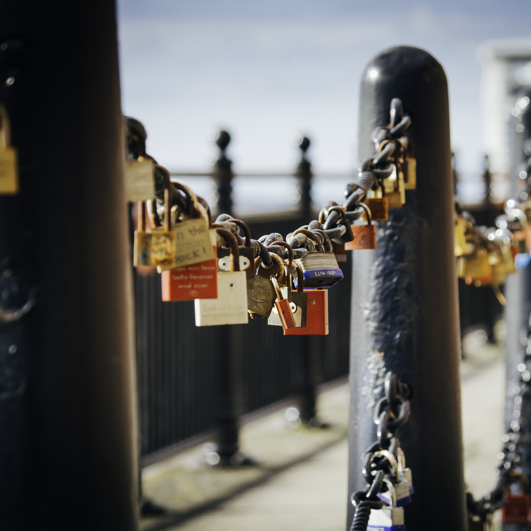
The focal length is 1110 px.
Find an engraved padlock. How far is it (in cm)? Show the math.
Location: (227, 293)
Endpoints: (218, 324), (236, 240)
Apparent size = √((236 − 218)² + (324 − 240)²) = 86 px
Physical size ≈ 8.3 cm
Distance from the camera = focal length × physical size / apparent size = 1110 × 8.3 / 86 = 107.1 cm
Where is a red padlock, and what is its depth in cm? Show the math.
Location: (517, 501)
Endpoints: (517, 524), (518, 472)
Apparent size = √((518 − 517)² + (524 − 472)²) = 52 px
Physical size ≈ 7.1 cm
Distance from the camera = focal length × physical size / apparent size = 1110 × 7.1 / 52 = 151.6 cm
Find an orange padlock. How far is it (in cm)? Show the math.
Location: (192, 279)
Endpoints: (161, 299), (217, 263)
Apparent size = √((217 − 161)² + (299 − 263)²) = 67 px
Physical size ≈ 6.3 cm
Distance from the camera = focal length × physical size / apparent size = 1110 × 6.3 / 67 = 104.4 cm
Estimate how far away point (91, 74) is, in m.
0.885
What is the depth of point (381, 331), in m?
1.230
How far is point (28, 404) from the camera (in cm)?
85.5
